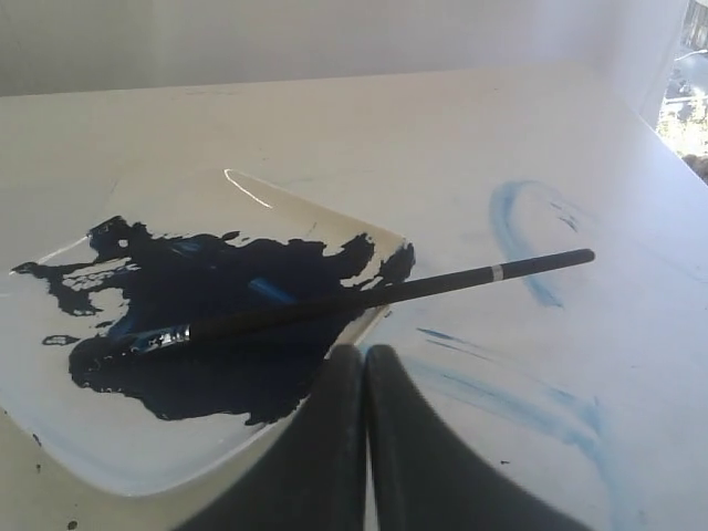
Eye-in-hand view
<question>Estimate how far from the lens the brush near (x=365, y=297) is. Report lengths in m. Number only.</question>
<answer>0.350</answer>
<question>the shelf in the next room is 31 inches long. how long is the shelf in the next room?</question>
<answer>31 inches</answer>
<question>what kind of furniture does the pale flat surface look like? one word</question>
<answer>table</answer>
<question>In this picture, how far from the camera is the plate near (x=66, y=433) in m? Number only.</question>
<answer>0.292</answer>
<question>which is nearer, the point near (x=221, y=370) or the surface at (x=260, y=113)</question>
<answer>point near (x=221, y=370)</answer>
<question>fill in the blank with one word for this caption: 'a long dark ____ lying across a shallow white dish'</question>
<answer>brush</answer>
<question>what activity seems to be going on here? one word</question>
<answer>painting</answer>
